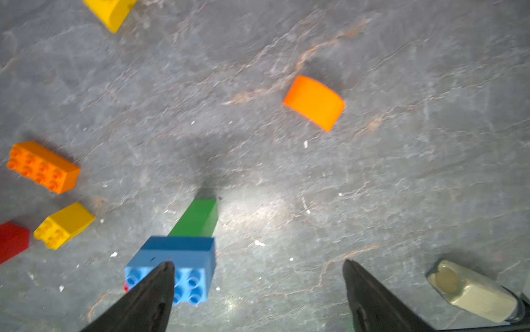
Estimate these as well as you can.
Do the fingers need to come up or go down in the wrist cam's view to aim at the orange rounded brick at pixel column 310, row 98? up
How far should you strafe to line up with the green column at pixel column 197, row 222? Round it. 7 cm to the left
gripper to the orange rounded brick at pixel column 310, row 98: go left or go right? right
Would the green column at pixel column 197, row 222 remain out ahead of the end effector after it moves 20 cm forward? True or false? false
How far is the orange rounded brick at pixel column 310, row 98 beyond where the jaws currently end, along the gripper axis? Round it. 14 cm
